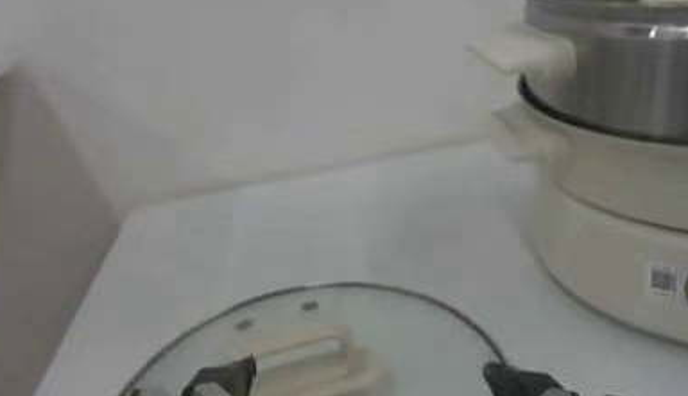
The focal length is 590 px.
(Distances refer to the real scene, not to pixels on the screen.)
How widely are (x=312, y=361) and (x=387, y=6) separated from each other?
1.407 feet

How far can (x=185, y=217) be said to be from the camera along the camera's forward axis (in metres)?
0.682

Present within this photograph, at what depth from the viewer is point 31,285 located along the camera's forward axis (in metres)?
0.766

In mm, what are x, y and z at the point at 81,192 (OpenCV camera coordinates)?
(-319, -6, 719)

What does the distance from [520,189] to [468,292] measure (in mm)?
179

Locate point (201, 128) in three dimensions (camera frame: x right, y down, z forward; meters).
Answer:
(-0.166, -0.080, 0.696)

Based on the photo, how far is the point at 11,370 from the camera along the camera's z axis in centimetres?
81.9

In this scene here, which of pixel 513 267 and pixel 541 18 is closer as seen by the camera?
pixel 541 18

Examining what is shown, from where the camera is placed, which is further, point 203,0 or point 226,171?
point 226,171

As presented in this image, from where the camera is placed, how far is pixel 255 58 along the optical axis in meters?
0.667

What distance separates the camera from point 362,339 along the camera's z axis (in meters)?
0.432

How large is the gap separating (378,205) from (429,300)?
0.594 feet

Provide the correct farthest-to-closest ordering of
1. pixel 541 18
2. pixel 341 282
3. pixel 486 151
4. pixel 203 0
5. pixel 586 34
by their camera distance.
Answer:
pixel 486 151
pixel 203 0
pixel 341 282
pixel 541 18
pixel 586 34

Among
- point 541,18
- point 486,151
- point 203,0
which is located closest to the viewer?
point 541,18

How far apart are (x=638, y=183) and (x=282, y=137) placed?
1.455 feet

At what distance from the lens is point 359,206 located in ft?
2.067

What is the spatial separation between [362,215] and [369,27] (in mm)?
211

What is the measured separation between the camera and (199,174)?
72.1cm

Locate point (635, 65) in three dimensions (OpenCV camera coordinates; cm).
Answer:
(15.5, -7.0, 31.6)

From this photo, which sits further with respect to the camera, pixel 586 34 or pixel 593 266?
pixel 593 266

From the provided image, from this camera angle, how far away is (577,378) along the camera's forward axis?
371 millimetres

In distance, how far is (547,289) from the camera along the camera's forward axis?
455 mm

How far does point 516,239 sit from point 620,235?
6.22 inches
